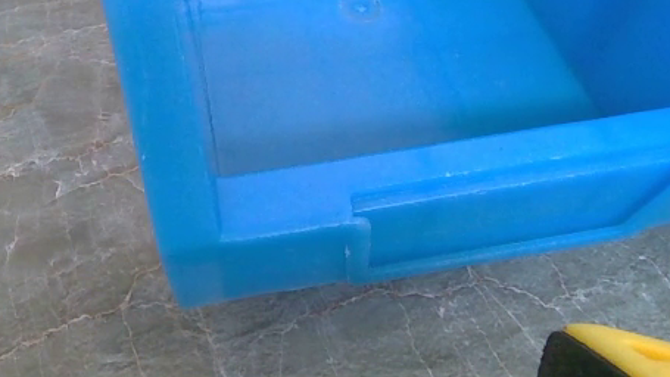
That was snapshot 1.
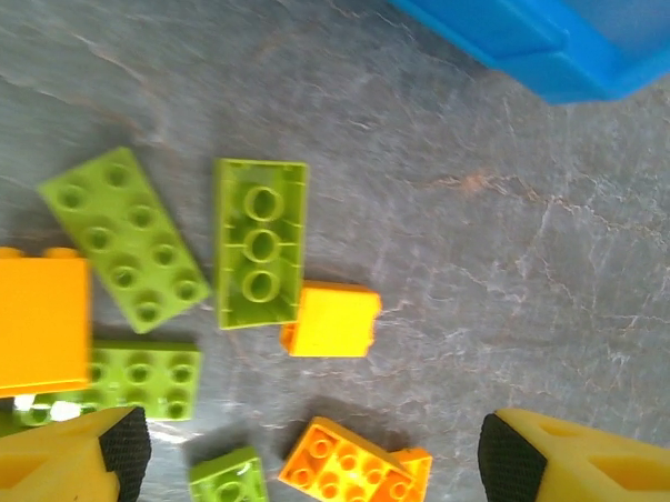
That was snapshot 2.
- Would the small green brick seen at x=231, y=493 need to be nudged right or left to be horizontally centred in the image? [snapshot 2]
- Right.
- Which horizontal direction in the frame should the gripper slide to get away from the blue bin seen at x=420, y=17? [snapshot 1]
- Left.
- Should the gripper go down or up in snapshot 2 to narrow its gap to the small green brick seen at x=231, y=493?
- Down.
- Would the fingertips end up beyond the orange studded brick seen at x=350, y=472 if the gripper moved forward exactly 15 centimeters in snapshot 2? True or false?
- True.
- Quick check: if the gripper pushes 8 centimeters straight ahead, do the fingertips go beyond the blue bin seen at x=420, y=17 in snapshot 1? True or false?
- False.
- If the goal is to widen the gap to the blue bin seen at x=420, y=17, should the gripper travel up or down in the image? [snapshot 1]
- Down.
